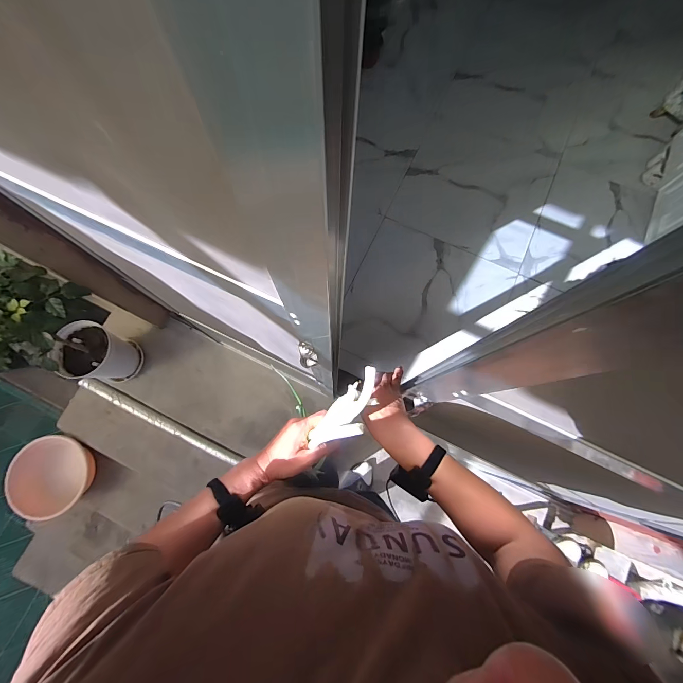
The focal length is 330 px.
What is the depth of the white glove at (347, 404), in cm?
47.9
